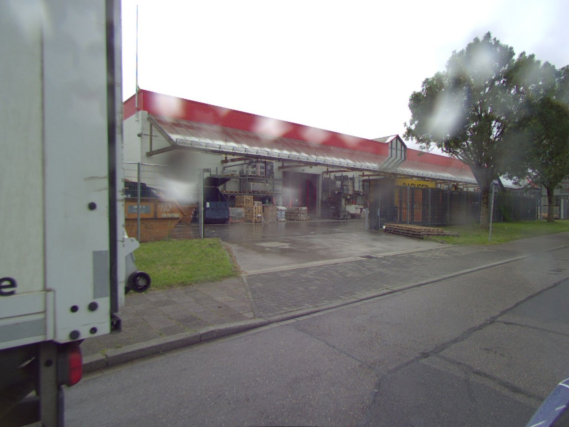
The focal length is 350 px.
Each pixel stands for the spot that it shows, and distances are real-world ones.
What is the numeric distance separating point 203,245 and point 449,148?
16901mm

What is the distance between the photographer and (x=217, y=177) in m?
28.5

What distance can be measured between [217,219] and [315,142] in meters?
16.1

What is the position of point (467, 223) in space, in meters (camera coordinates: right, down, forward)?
(13.06, 0.70, 25.07)

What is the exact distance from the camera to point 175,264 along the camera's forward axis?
7.76 meters

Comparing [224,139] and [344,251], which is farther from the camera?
[224,139]

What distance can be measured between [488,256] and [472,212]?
17.9 m

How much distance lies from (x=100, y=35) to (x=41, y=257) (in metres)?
8.64

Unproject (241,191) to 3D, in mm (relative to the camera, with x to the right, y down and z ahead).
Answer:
(-3419, -1674, 28261)

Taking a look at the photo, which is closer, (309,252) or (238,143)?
(309,252)

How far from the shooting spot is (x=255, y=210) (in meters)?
25.9

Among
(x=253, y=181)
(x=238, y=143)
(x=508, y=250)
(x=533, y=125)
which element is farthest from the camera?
(x=253, y=181)

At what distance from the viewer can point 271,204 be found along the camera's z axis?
1192 inches

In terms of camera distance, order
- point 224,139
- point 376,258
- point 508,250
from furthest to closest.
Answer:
1. point 224,139
2. point 508,250
3. point 376,258

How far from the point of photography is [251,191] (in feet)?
100

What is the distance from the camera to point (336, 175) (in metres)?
37.4

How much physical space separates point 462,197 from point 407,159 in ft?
74.3

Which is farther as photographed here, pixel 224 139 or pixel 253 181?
pixel 253 181

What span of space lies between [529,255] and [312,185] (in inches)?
1138

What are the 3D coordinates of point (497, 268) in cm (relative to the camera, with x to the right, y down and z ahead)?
(541, 135, 895)

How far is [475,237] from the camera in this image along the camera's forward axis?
606 inches

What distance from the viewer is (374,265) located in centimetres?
895

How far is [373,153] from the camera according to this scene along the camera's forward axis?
41.7 metres
